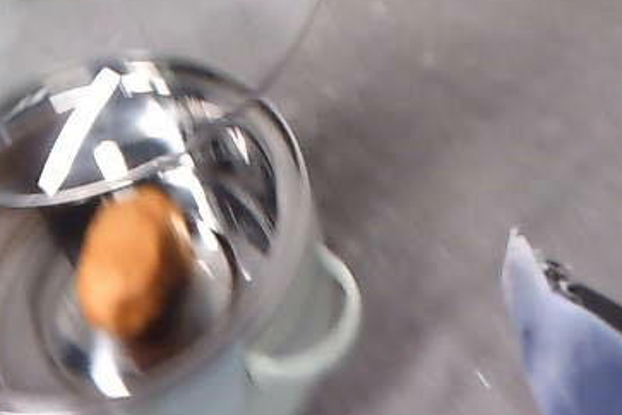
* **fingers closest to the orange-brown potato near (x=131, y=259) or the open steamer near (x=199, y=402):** The open steamer
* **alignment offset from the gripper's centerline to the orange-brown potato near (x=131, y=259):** Left: 63 mm and down: 157 mm
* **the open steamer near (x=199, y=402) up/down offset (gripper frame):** Down: 185 mm
